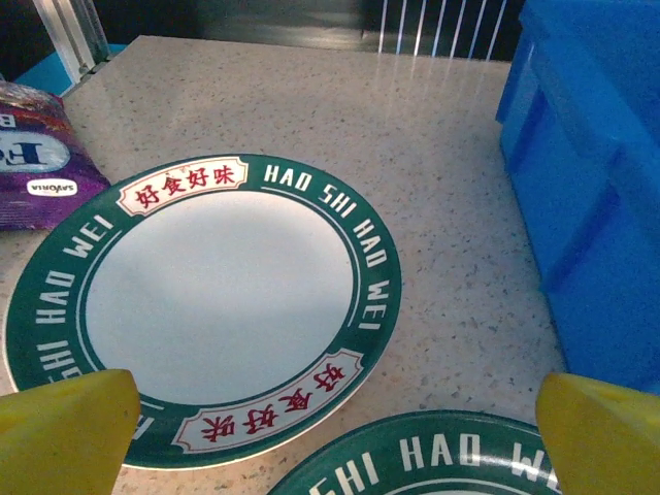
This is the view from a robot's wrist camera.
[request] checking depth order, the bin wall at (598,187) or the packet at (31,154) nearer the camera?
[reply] Closer: the bin wall
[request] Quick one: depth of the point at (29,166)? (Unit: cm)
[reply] Somewhere near 22.1 cm.
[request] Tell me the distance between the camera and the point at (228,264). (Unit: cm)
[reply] Depth: 21.9 cm.
